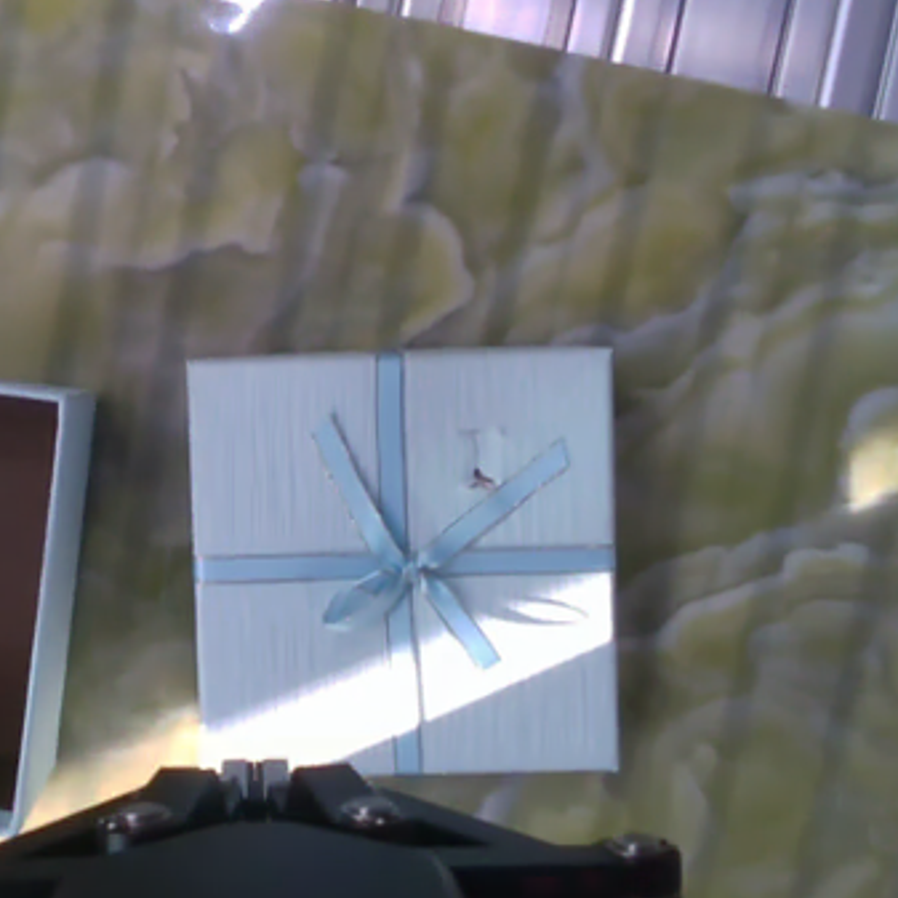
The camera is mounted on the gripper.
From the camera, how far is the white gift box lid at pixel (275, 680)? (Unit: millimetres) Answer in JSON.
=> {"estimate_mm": 410}
